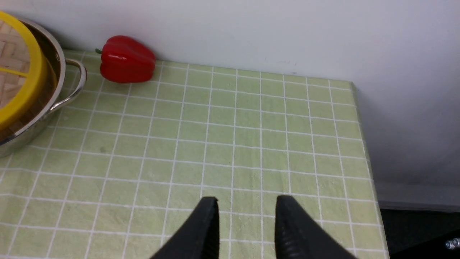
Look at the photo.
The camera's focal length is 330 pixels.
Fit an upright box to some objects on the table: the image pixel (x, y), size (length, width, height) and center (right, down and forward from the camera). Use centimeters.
- red bell pepper: [124, 59], [9.0, 5.7, 7.0], [-17.8, -11.6, 57.7] cm

